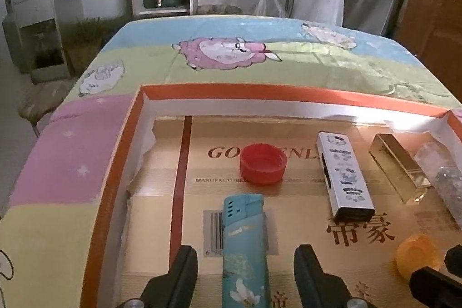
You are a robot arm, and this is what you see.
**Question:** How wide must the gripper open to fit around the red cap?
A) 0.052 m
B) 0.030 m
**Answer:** B) 0.030 m

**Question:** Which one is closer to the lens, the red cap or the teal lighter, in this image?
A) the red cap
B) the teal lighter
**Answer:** B) the teal lighter

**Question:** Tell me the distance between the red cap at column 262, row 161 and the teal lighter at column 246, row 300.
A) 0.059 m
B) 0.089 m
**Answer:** B) 0.089 m

